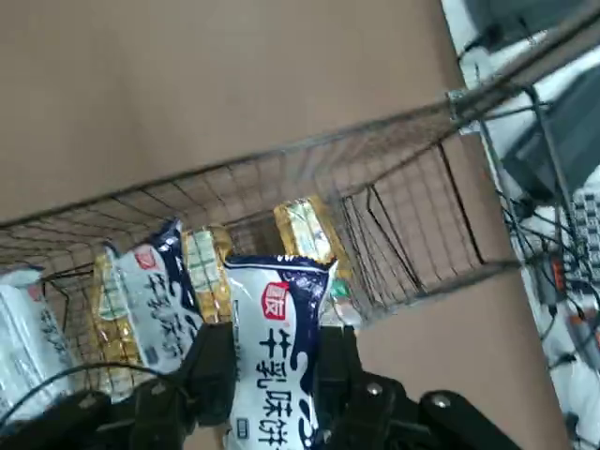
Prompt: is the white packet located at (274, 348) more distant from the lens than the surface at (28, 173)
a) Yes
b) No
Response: b) No

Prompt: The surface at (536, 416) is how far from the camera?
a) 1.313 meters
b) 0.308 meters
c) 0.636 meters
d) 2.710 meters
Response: c) 0.636 meters

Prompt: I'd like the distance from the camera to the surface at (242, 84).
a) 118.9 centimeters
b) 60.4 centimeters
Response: b) 60.4 centimeters

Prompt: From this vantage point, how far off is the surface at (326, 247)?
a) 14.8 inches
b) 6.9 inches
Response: a) 14.8 inches

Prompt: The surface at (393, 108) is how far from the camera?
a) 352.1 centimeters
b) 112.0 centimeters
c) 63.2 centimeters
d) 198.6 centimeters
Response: c) 63.2 centimeters

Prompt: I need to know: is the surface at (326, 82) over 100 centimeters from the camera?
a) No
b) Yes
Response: a) No

